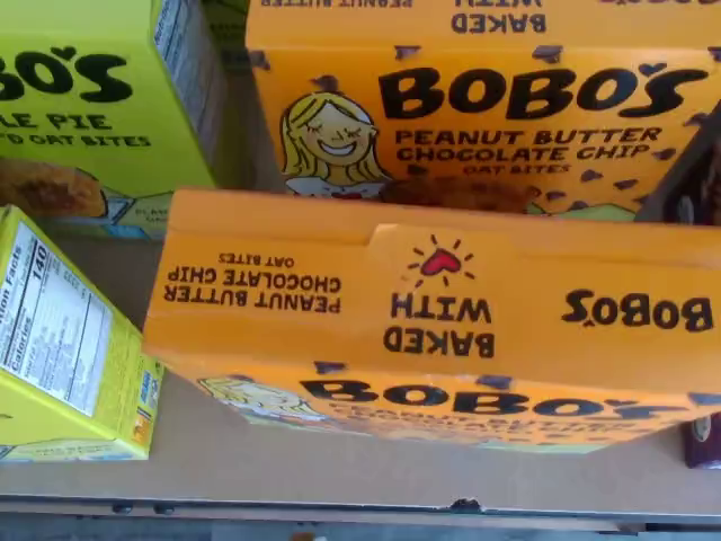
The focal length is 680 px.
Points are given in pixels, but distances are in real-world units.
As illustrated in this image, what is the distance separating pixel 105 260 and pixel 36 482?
0.11 meters

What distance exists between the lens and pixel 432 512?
1.036 feet

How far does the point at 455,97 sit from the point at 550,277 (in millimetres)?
80

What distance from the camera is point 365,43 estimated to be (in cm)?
20.8

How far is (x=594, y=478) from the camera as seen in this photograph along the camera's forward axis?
30.6cm

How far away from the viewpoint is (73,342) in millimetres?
233

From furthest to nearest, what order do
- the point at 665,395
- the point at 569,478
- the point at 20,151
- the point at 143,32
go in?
1. the point at 569,478
2. the point at 20,151
3. the point at 143,32
4. the point at 665,395

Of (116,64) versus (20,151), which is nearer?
(116,64)

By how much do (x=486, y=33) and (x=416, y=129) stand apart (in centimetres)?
4.5

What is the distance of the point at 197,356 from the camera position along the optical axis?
0.581ft

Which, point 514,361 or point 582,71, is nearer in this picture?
point 514,361

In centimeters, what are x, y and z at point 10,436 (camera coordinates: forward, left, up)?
(25.5, 13.4, -5.7)

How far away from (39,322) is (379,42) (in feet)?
0.44

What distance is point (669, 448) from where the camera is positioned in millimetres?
309

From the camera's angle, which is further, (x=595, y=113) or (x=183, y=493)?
(x=183, y=493)

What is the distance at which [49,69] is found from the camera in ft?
0.74

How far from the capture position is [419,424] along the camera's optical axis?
23.9 cm

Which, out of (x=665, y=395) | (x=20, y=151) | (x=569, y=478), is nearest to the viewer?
(x=665, y=395)

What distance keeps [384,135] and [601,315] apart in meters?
0.11

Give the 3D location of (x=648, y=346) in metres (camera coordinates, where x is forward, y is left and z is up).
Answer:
(0.174, -0.071, -0.016)

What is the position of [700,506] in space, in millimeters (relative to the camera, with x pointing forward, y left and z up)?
(301, -145, -98)

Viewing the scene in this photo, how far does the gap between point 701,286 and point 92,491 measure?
0.27 meters

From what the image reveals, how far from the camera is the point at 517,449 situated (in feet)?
0.99
